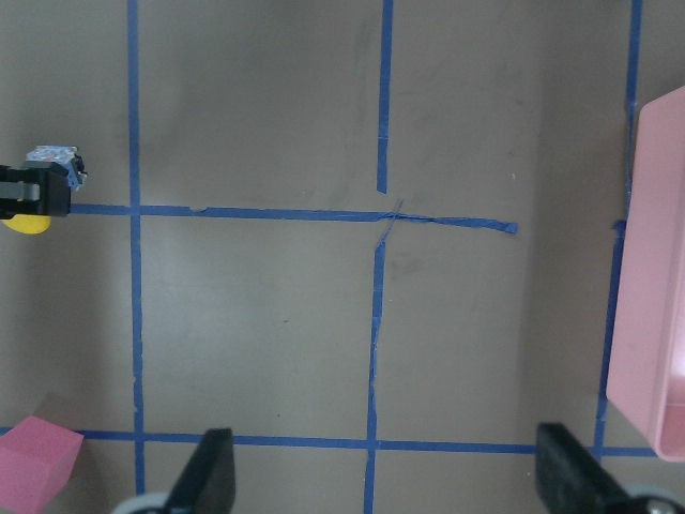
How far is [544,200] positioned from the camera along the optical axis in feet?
1.598

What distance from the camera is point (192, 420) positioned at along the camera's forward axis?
1.694 ft

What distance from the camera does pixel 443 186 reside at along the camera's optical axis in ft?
1.596

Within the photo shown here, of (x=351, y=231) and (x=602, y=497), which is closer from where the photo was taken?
(x=602, y=497)

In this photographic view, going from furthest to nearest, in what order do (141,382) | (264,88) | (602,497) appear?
(141,382)
(264,88)
(602,497)

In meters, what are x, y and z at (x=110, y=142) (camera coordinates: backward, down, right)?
(-0.483, -0.113, -0.227)

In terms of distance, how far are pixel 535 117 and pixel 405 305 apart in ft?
0.728

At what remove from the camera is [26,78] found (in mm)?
477

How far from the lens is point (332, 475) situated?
0.522 metres

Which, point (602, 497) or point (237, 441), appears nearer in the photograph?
point (602, 497)

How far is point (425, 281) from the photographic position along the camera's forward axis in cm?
49.7

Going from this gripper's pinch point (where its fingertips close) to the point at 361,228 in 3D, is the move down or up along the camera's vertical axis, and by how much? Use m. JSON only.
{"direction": "up", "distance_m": 0.088}

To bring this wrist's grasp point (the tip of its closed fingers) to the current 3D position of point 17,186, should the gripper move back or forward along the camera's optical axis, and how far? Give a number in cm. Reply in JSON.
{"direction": "forward", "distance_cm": 15.9}

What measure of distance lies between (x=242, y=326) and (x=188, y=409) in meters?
0.106

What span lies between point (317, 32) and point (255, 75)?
0.071 metres

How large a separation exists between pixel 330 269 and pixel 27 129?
1.069 ft

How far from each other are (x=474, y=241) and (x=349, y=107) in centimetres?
17.9

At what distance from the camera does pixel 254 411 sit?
1.689ft

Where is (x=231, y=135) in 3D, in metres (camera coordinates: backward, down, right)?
(-0.482, -0.120, -0.109)

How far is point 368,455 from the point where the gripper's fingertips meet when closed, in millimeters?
388

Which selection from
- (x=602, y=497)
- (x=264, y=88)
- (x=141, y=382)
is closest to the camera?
(x=602, y=497)

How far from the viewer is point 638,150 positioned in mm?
474

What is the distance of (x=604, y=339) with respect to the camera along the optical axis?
0.503m

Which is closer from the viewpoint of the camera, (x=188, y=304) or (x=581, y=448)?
(x=581, y=448)

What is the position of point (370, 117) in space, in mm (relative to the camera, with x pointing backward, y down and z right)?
(-479, -136, 26)

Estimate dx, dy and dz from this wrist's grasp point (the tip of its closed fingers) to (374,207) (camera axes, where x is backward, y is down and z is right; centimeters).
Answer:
(-32.9, -10.9, 1.7)

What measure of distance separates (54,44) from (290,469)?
1.585ft
